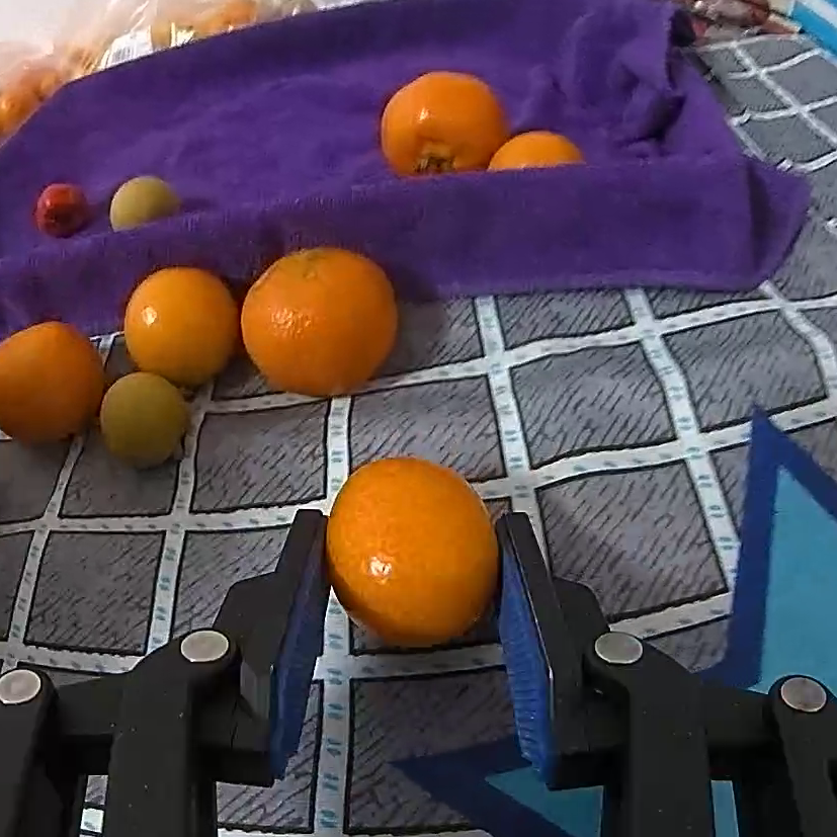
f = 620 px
I'm curious how wide the orange at (413, 557) is.
A) 0.017 m
B) 0.030 m
Answer: B
What's the range from the camera to the orange at (413, 557)?
A) 0.202 m
B) 0.023 m
C) 0.047 m
D) 0.098 m
Answer: D
